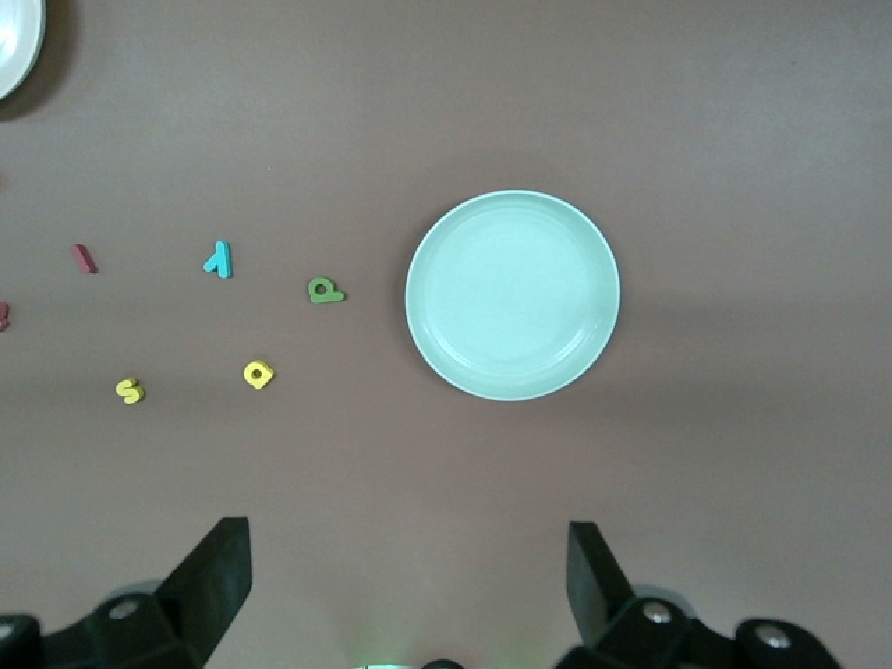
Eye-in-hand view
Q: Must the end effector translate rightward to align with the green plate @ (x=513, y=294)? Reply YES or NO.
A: YES.
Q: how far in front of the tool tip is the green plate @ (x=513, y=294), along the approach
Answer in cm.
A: 36.4 centimeters forward.
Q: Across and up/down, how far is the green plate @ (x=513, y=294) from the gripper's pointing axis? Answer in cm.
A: 7.6 centimeters right, 5.8 centimeters up.
